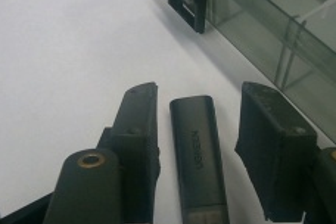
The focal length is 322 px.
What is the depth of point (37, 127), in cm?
14.5
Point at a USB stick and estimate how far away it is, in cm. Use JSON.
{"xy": [201, 176], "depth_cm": 11.7}
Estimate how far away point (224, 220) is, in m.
0.109
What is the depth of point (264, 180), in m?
0.083
